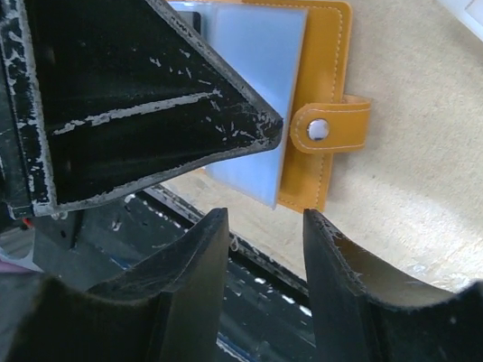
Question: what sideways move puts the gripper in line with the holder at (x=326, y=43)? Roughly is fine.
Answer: It's 3 cm to the right.

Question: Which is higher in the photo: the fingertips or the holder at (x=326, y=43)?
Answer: In the photo, the holder at (x=326, y=43) appears higher than the fingertips.

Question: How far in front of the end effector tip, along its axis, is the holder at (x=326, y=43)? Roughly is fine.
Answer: Still 7 cm.

